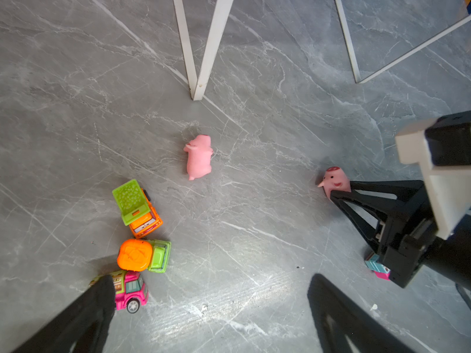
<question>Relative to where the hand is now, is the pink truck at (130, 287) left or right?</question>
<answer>The answer is left.</answer>
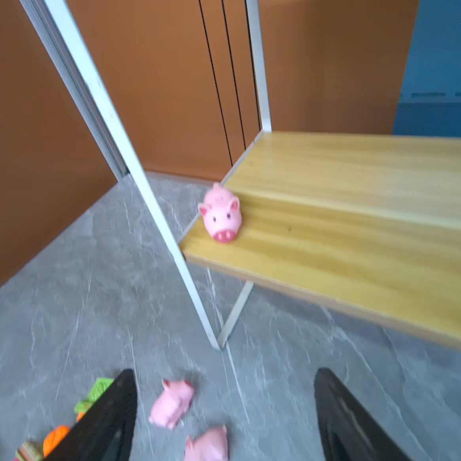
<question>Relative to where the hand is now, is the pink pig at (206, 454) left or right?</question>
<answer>The answer is left.</answer>
